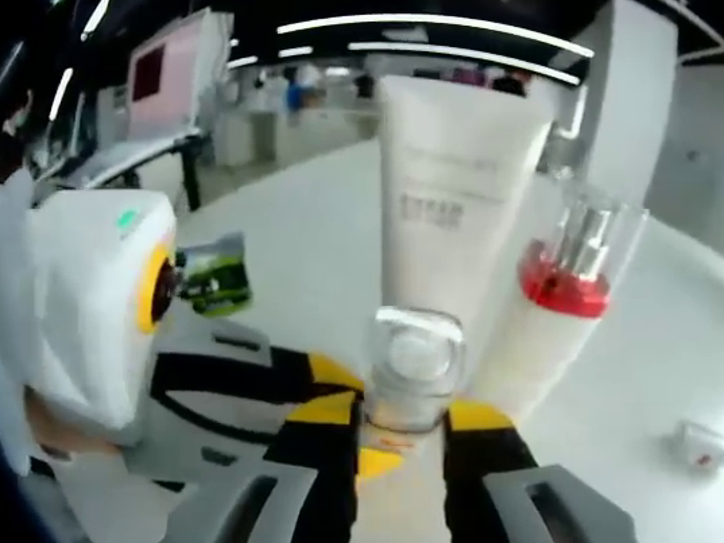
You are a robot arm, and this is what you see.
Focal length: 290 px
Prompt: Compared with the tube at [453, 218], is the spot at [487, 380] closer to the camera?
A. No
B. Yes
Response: A

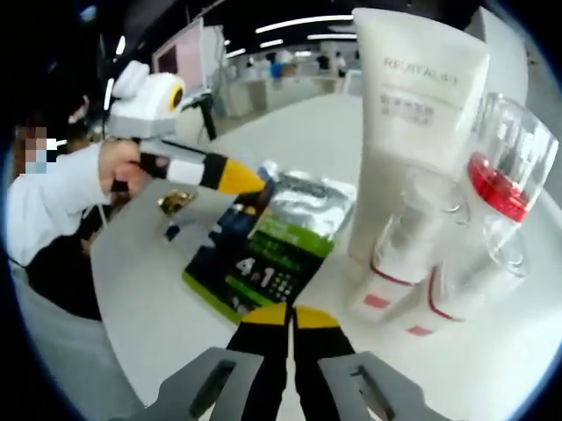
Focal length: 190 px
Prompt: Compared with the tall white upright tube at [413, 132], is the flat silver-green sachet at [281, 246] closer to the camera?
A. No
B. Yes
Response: A

